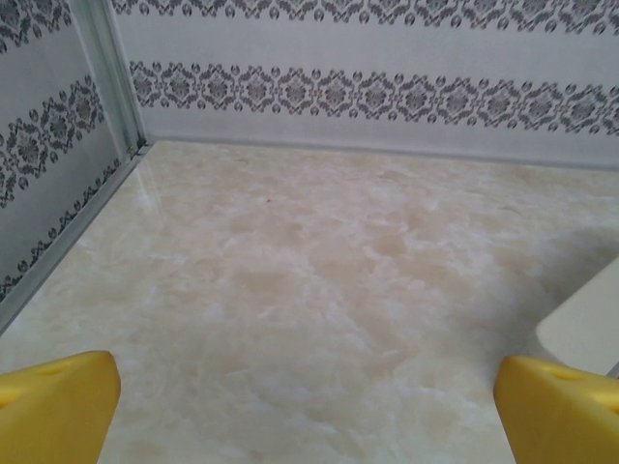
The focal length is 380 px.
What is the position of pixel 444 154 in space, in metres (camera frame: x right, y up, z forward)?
(0.226, 0.130, 0.607)

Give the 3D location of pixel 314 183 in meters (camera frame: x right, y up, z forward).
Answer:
(0.016, 0.071, 0.519)

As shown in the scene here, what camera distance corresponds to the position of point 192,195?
0.49 meters

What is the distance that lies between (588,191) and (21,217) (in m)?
0.72

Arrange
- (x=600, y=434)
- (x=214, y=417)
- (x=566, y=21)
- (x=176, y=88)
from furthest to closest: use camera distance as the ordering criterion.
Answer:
(x=176, y=88) → (x=566, y=21) → (x=214, y=417) → (x=600, y=434)

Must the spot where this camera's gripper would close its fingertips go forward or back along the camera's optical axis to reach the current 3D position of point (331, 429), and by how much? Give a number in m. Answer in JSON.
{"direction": "forward", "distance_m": 0.187}

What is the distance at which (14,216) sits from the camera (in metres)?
0.43

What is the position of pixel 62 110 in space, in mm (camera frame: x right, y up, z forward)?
(-316, 163, 494)

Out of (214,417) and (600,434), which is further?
(214,417)

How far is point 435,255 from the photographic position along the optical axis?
41.7 cm

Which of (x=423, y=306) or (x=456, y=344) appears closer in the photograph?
(x=456, y=344)

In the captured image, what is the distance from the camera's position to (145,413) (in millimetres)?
287

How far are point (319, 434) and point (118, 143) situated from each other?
54.6cm

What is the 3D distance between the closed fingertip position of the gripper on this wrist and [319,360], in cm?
24.1

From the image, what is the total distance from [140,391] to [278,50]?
464 mm

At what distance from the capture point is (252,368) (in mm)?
316

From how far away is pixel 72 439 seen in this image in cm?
7.8

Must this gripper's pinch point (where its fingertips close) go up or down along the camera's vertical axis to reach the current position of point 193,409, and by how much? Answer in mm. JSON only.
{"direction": "down", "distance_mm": 100}

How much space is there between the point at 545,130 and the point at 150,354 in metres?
0.61

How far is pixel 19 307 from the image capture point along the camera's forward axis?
1.221ft

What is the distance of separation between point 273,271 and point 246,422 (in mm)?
155

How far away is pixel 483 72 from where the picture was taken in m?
0.53

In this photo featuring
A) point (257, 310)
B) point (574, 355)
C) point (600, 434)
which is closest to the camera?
point (600, 434)

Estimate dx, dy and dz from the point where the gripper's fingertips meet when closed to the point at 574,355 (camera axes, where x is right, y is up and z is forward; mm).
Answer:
(168, -41, 141)

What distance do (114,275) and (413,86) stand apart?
467 mm

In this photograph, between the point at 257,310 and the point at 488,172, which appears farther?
the point at 488,172

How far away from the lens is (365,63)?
53.8cm
